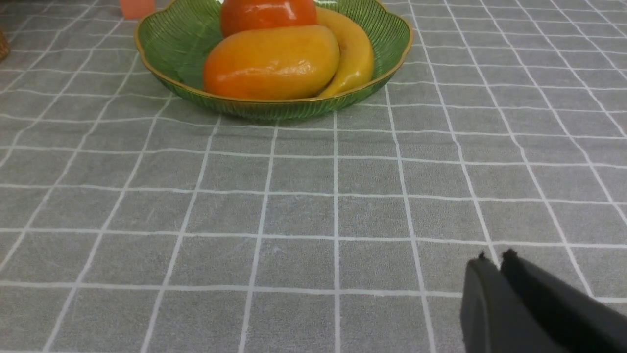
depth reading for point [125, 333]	9.1 inches
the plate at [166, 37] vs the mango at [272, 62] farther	the plate
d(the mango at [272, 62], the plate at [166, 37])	6.5 inches
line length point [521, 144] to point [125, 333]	12.3 inches
